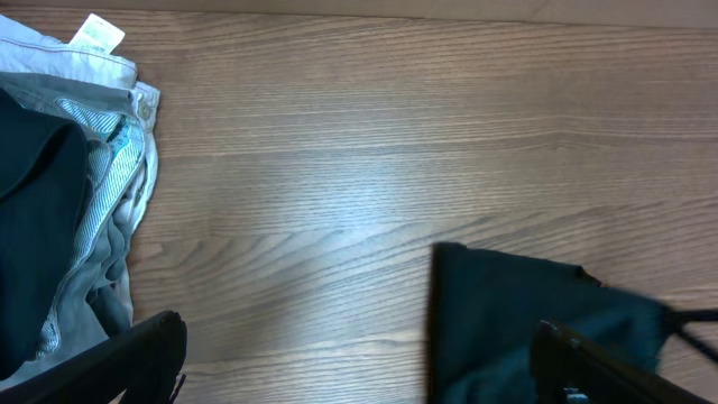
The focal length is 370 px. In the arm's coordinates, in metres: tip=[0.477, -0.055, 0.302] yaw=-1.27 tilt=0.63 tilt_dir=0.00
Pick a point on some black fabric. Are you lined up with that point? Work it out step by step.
Black fabric: at (43, 150)
Where the gripper would land, going straight down: (298, 271)
Gap right in the picture ≈ -0.184 m
Gap up in the picture ≈ 0.088 m
Picture right, in the arm's axes = (cos(yaw), sin(yaw)) = (cos(-1.27), sin(-1.27)) = (0.296, -0.955)
Picture up, in the arm's axes = (-sin(yaw), cos(yaw)) = (0.955, 0.296)
Move = gap right * picture right + gap up * picture up = -0.184 * (0.296, -0.955) + 0.088 * (0.955, 0.296) = (0.030, 0.202) m
New position = tip + move = (0.477, -0.055) + (0.030, 0.202) = (0.507, 0.147) m
Length of the move = sqrt(0.030^2 + 0.202^2) = 0.204 m
Lined up (within 0.02 m)? 0.204 >= 0.02, so no
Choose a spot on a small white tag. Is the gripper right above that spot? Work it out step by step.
Small white tag: at (98, 37)
Where the gripper would land, going straight down: (298, 271)
Gap right in the picture ≈ -0.217 m
Gap up in the picture ≈ 0.240 m
Picture right, in the arm's axes = (cos(yaw), sin(yaw)) = (cos(-1.27), sin(-1.27)) = (0.296, -0.955)
Picture up, in the arm's axes = (-sin(yaw), cos(yaw)) = (0.955, 0.296)
Move = gap right * picture right + gap up * picture up = -0.217 * (0.296, -0.955) + 0.240 * (0.955, 0.296) = (0.165, 0.278) m
New position = tip + move = (0.477, -0.055) + (0.165, 0.278) = (0.642, 0.223) m
Length of the move = sqrt(0.165^2 + 0.278^2) = 0.323 m
Lined up (within 0.02 m)? 0.323 >= 0.02, so no
